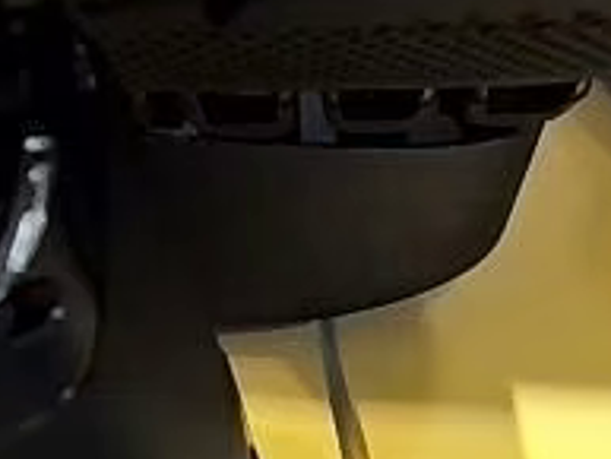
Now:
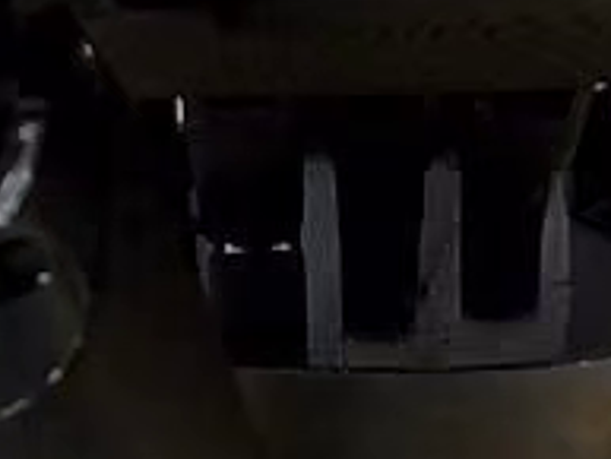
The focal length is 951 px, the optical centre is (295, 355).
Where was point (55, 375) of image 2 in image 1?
on the gripper
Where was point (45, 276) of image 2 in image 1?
on the gripper
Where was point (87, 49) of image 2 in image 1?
on the gripper
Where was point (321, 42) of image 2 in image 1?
on the gripper
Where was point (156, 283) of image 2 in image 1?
on the gripper
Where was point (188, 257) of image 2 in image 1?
on the gripper
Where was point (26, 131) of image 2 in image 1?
on the gripper
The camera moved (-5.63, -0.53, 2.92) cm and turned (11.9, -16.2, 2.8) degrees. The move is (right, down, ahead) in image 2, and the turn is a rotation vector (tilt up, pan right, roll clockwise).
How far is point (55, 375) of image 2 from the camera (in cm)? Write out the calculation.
Same point in image 1: it moves with the camera, so can't triangulate
Depth ≈ 5.5 cm
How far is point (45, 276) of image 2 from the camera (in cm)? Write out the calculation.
Same point in image 1: it moves with the camera, so can't triangulate
Depth ≈ 5.2 cm
